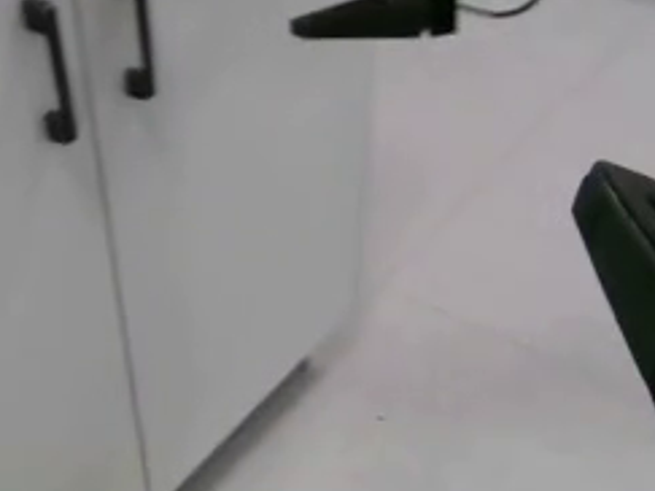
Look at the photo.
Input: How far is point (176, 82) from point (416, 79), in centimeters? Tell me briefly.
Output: Point (416, 79) lies at a distance from point (176, 82) of about 121.0 centimeters.
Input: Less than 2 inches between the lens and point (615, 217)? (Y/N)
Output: N
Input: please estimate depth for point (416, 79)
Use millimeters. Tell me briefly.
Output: The distance from the camera to point (416, 79) is 1861 millimeters.
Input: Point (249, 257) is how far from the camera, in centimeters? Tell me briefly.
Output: The distance between the lens and point (249, 257) is 89.6 centimeters.
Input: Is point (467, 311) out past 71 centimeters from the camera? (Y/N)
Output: Y
